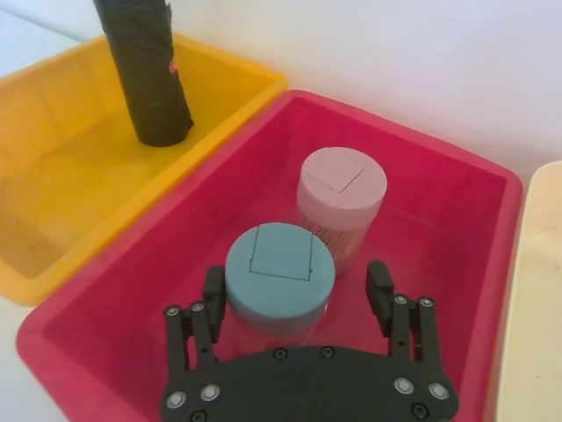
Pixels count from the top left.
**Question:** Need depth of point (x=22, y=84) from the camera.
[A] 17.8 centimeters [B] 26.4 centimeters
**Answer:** [B]

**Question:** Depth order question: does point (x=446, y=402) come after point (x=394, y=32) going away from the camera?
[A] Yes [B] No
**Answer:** [B]

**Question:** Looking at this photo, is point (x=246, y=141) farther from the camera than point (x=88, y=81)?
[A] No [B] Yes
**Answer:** [A]

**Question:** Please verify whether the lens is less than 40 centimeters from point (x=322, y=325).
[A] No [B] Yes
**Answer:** [B]

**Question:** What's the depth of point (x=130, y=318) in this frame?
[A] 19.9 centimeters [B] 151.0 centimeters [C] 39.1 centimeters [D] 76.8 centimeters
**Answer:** [A]

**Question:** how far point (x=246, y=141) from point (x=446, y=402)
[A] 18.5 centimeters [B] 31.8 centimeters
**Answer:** [A]

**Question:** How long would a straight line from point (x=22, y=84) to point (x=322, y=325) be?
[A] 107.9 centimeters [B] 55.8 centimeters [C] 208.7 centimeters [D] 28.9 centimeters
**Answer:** [D]

